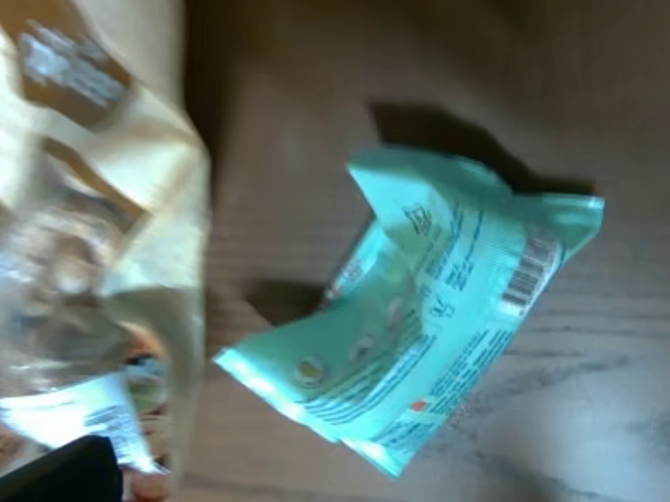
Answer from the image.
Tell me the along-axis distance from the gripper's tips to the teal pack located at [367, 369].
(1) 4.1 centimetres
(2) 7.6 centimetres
(2) 7.6 centimetres
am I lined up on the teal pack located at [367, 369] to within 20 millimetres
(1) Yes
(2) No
(2) No
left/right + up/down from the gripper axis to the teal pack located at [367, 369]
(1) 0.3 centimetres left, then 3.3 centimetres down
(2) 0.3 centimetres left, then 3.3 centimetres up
(1) 0.3 centimetres left, then 3.3 centimetres down
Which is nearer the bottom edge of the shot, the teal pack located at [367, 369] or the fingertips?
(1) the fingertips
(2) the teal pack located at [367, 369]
(1) the fingertips
